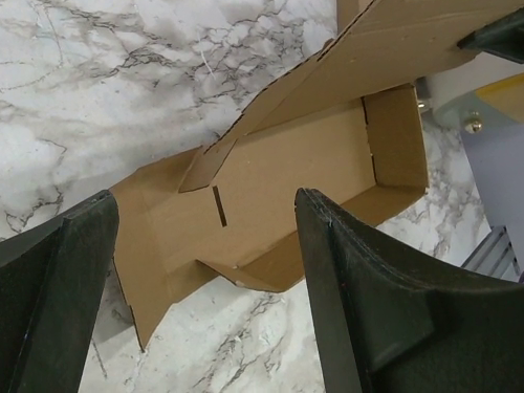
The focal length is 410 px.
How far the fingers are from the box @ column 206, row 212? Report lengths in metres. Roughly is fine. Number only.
0.14
